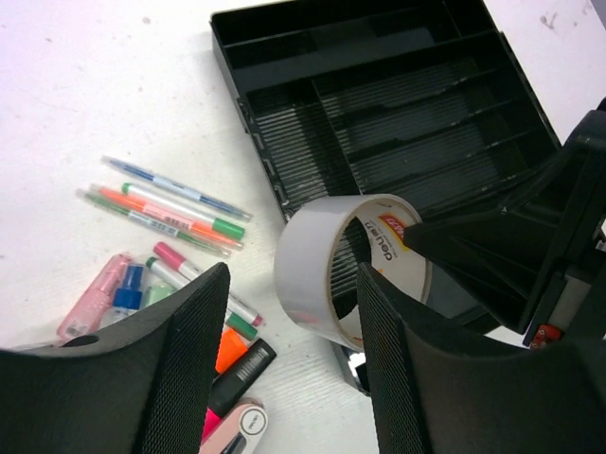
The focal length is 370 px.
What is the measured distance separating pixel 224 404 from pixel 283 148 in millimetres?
253

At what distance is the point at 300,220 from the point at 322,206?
0.015 meters

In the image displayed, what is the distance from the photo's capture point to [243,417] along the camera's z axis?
0.312m

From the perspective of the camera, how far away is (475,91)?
0.455 meters

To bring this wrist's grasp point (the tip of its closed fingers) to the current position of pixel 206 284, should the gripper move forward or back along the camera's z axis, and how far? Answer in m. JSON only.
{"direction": "back", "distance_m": 0.027}

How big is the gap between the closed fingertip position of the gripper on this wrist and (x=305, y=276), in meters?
0.040

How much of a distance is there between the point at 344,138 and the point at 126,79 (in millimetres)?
237

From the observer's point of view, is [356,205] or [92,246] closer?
[356,205]

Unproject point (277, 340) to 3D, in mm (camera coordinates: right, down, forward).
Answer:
(-30, 107, 356)

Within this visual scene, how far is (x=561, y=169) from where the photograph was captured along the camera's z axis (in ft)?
0.421

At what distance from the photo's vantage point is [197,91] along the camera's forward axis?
0.393 m

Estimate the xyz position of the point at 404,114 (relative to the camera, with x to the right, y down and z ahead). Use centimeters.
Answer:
(11.3, -13.5, 43.2)

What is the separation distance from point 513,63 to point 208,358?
47.5 centimetres

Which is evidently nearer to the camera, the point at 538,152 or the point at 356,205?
the point at 356,205

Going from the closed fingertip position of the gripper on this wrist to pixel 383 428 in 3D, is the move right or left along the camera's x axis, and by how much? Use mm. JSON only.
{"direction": "right", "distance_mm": 28}

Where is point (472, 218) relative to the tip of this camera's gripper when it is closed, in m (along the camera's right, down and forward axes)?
(0.087, -0.030, 0.029)

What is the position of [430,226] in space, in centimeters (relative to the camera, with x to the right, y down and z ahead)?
(6.7, -0.2, 20.2)

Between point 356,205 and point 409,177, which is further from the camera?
point 409,177

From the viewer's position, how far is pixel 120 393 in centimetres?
6.7

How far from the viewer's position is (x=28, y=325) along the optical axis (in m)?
0.315

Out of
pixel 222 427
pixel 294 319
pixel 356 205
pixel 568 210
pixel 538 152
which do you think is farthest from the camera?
pixel 538 152

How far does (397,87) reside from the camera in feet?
1.421

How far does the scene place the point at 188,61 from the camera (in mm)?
398

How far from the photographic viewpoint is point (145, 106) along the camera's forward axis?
0.378m

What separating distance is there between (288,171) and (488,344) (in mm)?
333

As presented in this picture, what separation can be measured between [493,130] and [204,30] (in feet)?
1.180

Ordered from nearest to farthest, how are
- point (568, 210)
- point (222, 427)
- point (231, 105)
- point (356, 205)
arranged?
1. point (568, 210)
2. point (356, 205)
3. point (222, 427)
4. point (231, 105)
